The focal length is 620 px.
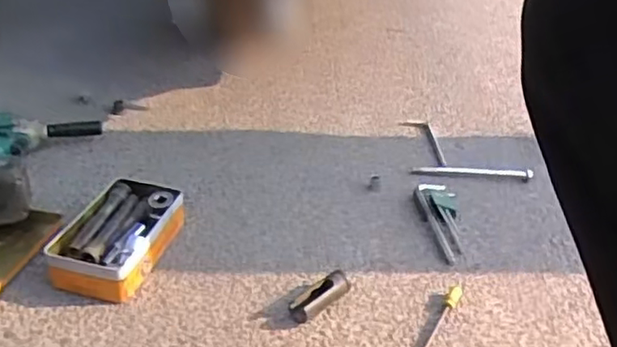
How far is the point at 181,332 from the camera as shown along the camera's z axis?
0.673 meters

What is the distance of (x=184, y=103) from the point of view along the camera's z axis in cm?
110.2

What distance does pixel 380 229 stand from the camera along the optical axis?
0.854 meters

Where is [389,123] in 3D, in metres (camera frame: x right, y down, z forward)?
(0.143, -0.088, 1.104)

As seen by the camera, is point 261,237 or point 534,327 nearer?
point 534,327

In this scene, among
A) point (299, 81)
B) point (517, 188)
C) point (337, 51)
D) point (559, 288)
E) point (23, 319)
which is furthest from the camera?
point (337, 51)

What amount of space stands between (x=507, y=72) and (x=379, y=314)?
0.832 m

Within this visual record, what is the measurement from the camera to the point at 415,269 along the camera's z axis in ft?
2.592

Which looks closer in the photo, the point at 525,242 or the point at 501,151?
the point at 525,242

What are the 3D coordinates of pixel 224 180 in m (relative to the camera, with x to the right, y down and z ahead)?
(-0.125, 0.010, 0.923)

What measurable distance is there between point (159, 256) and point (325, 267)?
0.205m

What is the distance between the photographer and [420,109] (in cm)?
116.0

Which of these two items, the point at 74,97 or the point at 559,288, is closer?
the point at 559,288

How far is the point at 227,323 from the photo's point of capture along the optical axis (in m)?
0.688

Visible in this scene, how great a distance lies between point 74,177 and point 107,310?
285 mm

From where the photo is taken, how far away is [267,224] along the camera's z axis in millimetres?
844

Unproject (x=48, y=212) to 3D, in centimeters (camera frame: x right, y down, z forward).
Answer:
(-33.9, 5.1, 81.2)

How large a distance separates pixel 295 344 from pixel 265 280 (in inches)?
4.18

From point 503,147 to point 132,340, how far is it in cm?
70.6

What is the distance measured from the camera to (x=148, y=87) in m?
1.190

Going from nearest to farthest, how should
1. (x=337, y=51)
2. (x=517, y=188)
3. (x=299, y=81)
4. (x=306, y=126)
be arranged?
(x=517, y=188)
(x=306, y=126)
(x=299, y=81)
(x=337, y=51)

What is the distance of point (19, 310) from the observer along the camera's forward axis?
685 millimetres

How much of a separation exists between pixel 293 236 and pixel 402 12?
97.9cm
